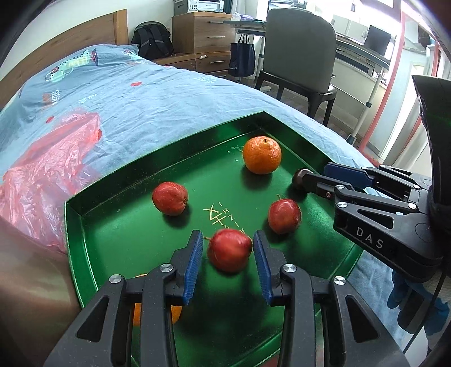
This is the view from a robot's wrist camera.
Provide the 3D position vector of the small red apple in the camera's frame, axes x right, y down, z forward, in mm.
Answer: (2, 44, 119)
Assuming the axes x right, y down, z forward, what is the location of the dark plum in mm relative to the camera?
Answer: (81, -11, 183)
